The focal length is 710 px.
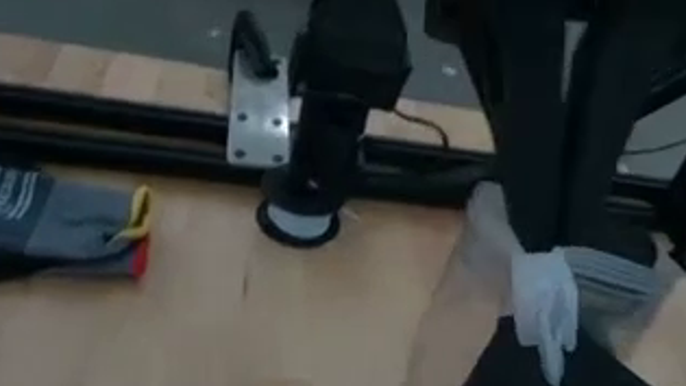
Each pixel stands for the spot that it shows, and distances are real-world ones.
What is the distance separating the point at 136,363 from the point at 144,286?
0.212 feet

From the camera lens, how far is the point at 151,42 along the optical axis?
228.5 cm

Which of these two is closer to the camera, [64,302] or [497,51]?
[497,51]

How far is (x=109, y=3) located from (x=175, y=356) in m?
2.175

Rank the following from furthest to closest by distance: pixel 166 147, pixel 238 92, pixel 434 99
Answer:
1. pixel 434 99
2. pixel 238 92
3. pixel 166 147

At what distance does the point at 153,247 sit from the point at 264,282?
0.082 metres

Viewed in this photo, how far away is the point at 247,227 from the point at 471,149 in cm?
26.0

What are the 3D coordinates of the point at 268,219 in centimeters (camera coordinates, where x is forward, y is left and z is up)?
(57.0, 5.5, -2.1)

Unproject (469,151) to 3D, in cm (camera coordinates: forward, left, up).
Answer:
(68.1, -12.4, 4.0)

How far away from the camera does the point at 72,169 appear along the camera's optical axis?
58.3 centimetres

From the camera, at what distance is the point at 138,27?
2341 mm

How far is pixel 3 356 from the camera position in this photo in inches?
17.59

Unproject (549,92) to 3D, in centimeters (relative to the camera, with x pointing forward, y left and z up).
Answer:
(14.0, -4.2, 2.1)

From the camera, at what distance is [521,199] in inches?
5.43

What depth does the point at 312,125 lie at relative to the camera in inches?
22.26

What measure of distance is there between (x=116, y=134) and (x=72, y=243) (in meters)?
0.142

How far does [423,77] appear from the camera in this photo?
2522 mm

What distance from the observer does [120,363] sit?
0.456 metres

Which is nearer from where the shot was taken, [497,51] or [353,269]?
[497,51]

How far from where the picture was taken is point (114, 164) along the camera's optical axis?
589mm

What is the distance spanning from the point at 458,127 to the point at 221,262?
32.4 cm

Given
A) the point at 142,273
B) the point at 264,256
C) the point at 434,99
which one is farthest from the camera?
the point at 434,99
